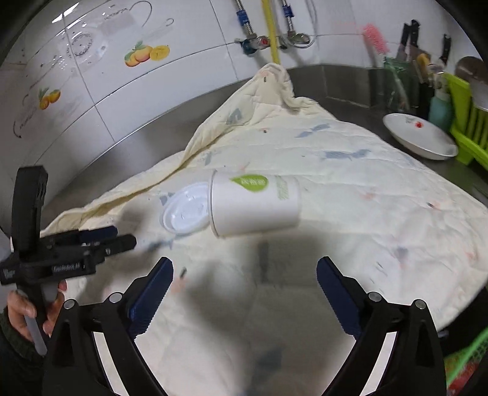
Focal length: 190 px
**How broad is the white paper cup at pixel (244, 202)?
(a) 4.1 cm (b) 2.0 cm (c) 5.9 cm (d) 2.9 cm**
(c)

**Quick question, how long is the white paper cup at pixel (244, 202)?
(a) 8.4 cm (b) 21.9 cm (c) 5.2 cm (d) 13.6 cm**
(a)

